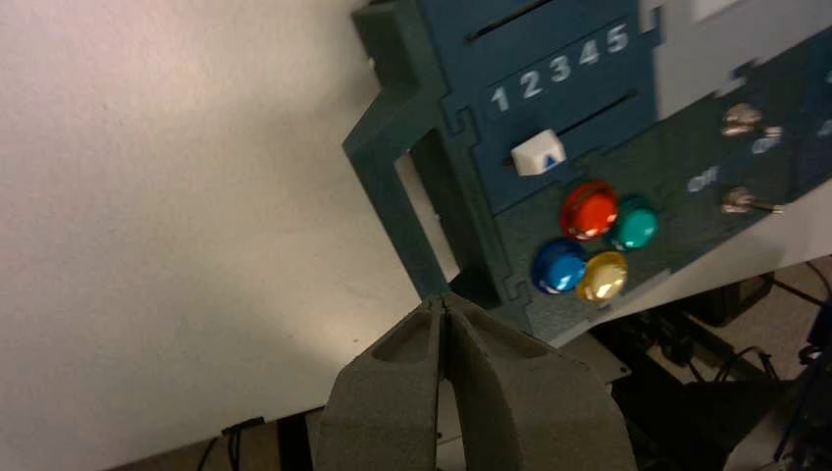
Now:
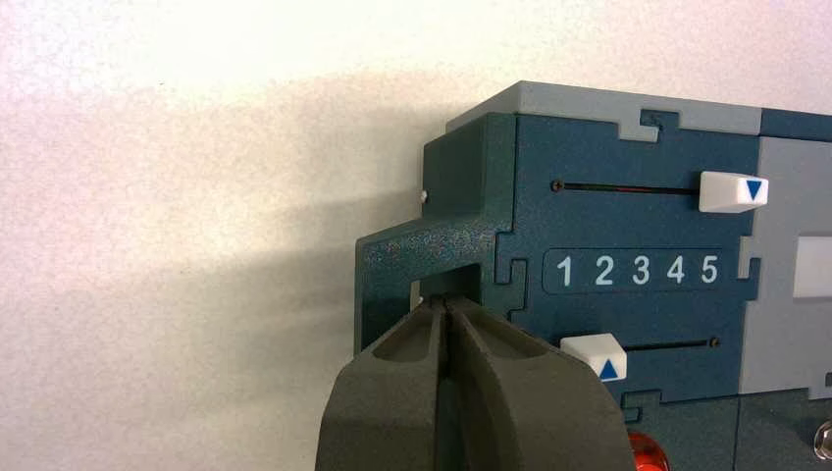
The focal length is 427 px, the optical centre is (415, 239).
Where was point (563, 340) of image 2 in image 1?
moved
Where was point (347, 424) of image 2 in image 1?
on the gripper
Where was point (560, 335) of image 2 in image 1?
moved
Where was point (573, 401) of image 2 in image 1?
on the gripper
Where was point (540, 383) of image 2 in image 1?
on the gripper
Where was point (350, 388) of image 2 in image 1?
on the gripper
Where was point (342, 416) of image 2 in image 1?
on the gripper
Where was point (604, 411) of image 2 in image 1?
on the gripper
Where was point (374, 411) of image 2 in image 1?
on the gripper
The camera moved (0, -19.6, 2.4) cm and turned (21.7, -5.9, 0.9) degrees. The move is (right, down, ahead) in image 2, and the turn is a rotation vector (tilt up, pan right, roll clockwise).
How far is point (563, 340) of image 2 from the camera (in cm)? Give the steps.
In image 1: it moved, so can't triangulate
Depth by eye ≈ 13.1 cm
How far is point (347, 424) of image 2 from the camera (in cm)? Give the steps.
In image 1: it moves with the camera, so can't triangulate
Depth by eye ≈ 7.0 cm
